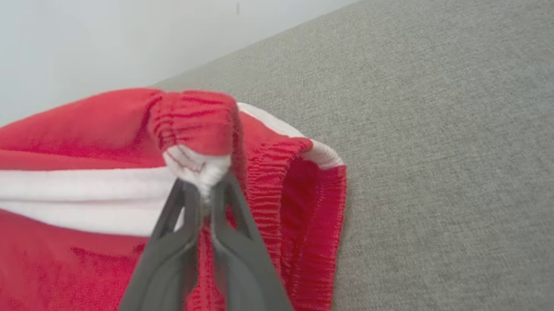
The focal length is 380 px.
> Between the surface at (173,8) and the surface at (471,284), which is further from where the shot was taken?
surface at (173,8)
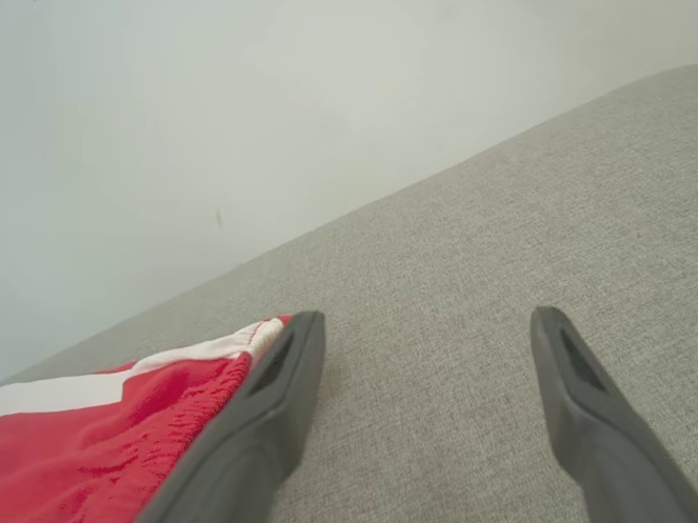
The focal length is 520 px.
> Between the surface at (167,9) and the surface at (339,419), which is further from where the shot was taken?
surface at (167,9)
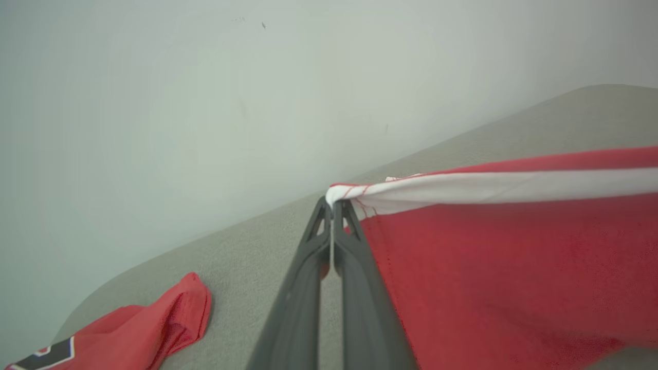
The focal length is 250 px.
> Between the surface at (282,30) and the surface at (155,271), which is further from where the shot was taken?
surface at (282,30)
